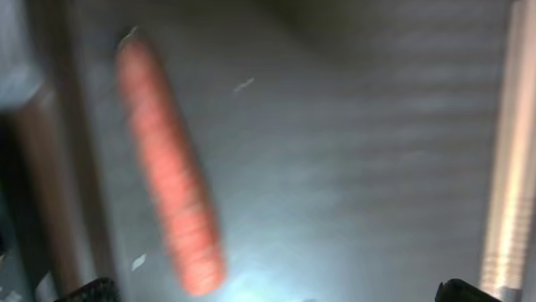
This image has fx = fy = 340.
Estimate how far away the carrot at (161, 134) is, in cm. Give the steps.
Real size ≈ 14.6 cm
Edges: (132, 33), (207, 293)
Size in the image = √((207 - 132)² + (293 - 33)²) = 271 px
Distance = focal length · real size / size in the image = 340 · 14.6 / 271 = 18.3 cm
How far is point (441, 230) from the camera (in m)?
0.232
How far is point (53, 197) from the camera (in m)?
0.172
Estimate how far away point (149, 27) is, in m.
0.167
